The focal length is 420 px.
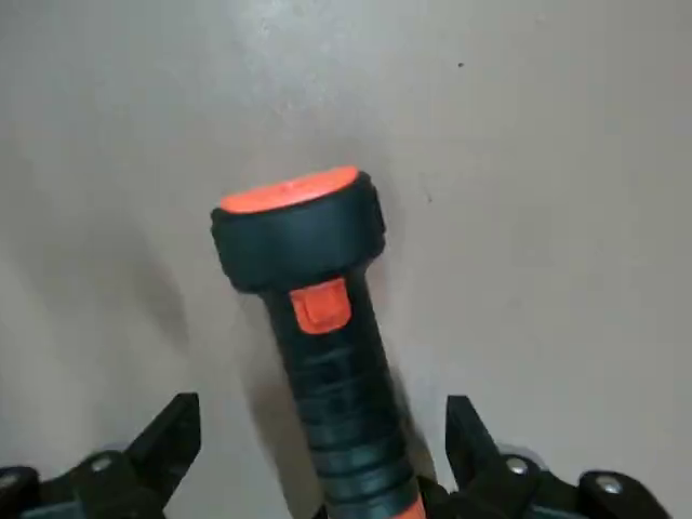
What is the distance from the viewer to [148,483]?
0.106m

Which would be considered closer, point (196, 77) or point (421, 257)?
point (196, 77)

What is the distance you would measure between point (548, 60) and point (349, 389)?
16.2 cm

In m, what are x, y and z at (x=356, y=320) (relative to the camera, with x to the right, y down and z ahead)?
(0.002, 0.015, 0.118)

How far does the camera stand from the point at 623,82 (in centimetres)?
18.7

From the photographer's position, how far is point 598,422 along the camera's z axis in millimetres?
223

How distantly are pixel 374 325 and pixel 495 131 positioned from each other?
0.110 metres

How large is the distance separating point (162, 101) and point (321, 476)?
14.5 centimetres

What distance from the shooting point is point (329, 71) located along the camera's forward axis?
0.166 metres

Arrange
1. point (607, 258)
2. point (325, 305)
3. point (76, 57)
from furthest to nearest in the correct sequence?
1. point (607, 258)
2. point (76, 57)
3. point (325, 305)

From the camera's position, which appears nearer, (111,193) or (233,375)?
(111,193)

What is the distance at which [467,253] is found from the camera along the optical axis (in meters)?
0.191

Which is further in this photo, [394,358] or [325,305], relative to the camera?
[394,358]

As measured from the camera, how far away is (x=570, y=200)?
0.194 metres

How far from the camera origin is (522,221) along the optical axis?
0.192 meters

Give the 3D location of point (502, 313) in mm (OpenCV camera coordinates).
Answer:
(74, 23, 200)

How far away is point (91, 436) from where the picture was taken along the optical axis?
0.179 meters

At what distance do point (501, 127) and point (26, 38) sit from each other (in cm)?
18.4

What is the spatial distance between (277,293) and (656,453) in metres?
0.249

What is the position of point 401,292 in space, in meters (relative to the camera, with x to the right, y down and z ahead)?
(0.024, 0.012, 0.190)

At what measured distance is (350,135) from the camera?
0.565ft

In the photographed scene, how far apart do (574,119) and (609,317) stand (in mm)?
100

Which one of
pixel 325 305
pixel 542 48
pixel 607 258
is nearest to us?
pixel 325 305
